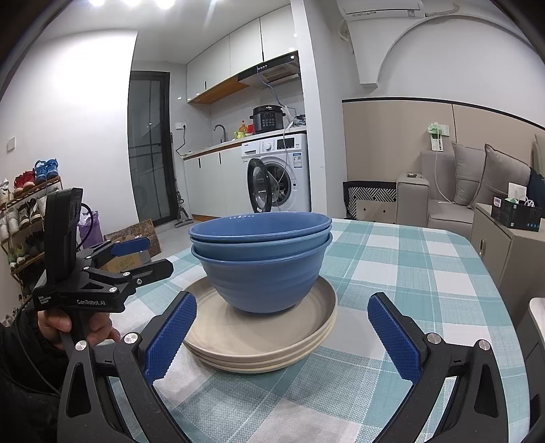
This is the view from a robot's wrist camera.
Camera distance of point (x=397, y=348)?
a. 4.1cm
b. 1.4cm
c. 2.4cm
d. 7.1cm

d

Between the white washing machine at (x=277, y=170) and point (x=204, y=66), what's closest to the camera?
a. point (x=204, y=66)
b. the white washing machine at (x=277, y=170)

b

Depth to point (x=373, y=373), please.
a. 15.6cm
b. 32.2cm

a

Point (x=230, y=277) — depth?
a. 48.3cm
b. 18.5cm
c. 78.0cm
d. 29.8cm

b

